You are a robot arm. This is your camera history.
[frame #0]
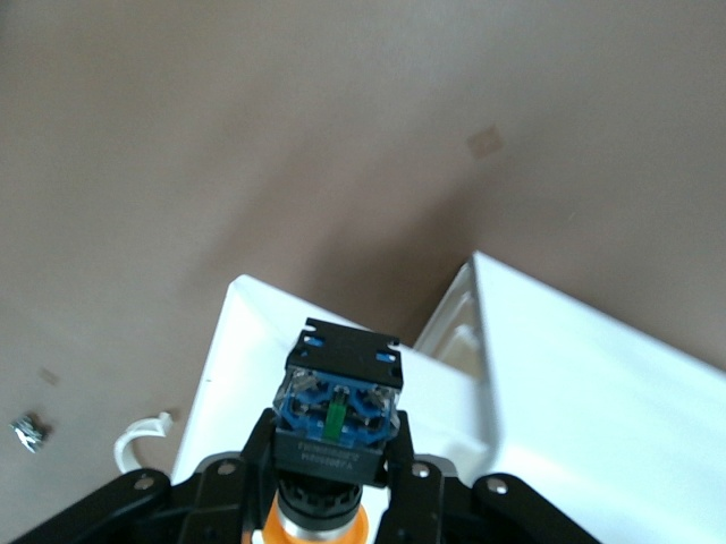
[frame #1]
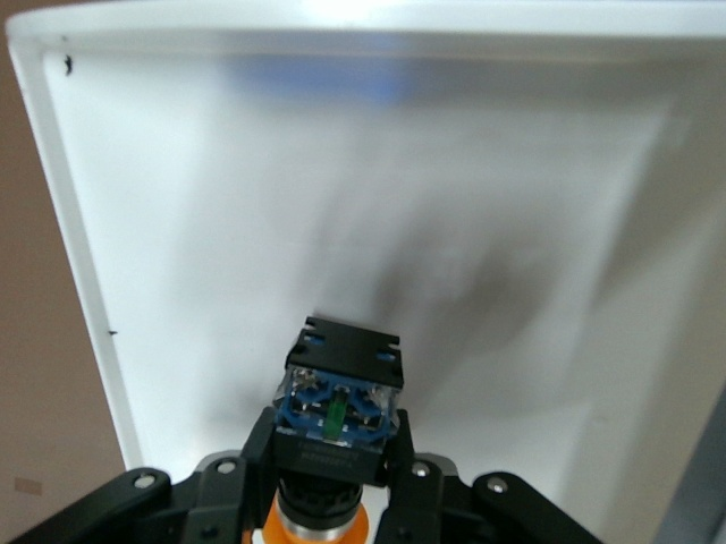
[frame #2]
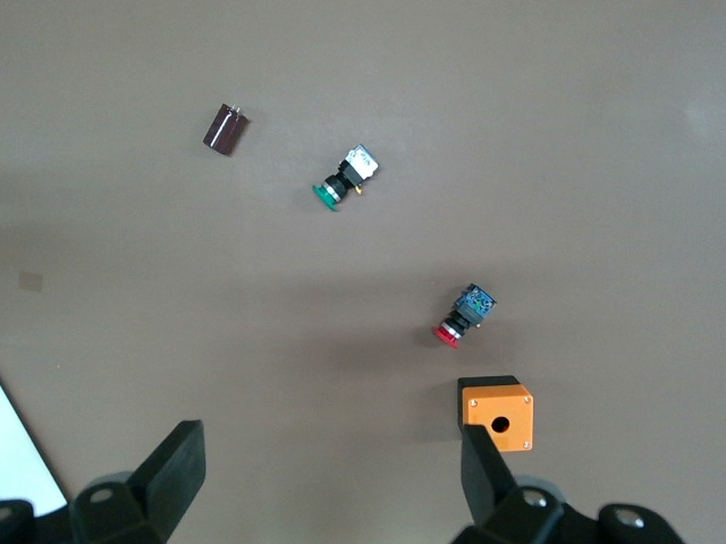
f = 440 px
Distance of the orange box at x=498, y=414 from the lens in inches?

20.4 inches.

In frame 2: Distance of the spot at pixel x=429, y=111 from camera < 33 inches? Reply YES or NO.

YES.

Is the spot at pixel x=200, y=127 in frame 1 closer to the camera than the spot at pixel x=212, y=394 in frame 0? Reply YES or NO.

YES.

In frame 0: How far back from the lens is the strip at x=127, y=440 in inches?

26.6 inches.

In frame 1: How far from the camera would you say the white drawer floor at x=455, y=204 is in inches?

5.4 inches.

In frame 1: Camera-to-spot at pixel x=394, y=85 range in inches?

4.9 inches.

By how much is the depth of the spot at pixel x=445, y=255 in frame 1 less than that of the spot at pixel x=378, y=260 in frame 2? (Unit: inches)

15.9 inches.

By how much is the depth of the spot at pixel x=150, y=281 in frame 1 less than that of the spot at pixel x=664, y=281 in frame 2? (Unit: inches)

15.6 inches.

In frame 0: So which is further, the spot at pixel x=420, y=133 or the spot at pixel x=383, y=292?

The spot at pixel x=383, y=292.

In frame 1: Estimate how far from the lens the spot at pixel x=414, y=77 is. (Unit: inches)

4.9 inches.

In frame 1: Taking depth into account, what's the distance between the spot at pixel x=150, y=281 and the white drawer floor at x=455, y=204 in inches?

4.3 inches.

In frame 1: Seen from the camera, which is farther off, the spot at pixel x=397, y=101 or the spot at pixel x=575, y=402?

The spot at pixel x=575, y=402.

